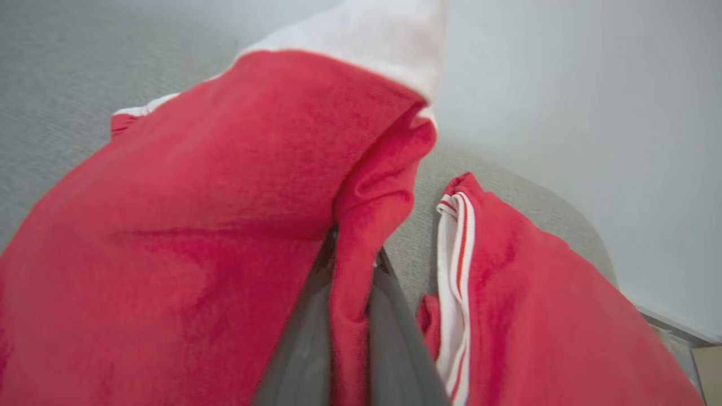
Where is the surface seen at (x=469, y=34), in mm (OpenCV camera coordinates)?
(117, -205, 294)

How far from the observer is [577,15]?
0.27m

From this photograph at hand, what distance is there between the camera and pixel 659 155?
33.3 cm

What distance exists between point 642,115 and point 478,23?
226 mm

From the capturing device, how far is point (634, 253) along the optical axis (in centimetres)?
47.5

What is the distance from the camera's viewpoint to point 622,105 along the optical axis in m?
0.31

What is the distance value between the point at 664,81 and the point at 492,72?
18.2cm

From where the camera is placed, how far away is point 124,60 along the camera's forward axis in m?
0.20

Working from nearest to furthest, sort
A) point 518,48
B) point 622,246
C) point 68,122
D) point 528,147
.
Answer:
point 68,122 < point 518,48 < point 528,147 < point 622,246

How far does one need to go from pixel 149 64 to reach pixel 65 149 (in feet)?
0.31

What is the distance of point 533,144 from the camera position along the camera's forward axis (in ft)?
1.21

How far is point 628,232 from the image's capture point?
0.44m

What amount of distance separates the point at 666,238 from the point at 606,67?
1.082 feet

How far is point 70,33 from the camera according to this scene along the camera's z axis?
199 millimetres

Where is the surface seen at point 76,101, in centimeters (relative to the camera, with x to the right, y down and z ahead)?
(-18.0, -7.7, 16.6)

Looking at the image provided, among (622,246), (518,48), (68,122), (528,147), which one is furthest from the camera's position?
(622,246)

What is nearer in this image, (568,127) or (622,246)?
(568,127)

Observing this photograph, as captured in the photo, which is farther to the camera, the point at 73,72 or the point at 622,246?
the point at 622,246

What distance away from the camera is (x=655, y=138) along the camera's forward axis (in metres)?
0.32

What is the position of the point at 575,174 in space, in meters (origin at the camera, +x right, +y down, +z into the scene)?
(0.307, -0.070, 0.387)

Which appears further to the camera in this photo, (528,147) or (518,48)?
(528,147)

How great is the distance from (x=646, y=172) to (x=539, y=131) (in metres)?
0.16

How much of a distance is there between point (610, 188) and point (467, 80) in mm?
267
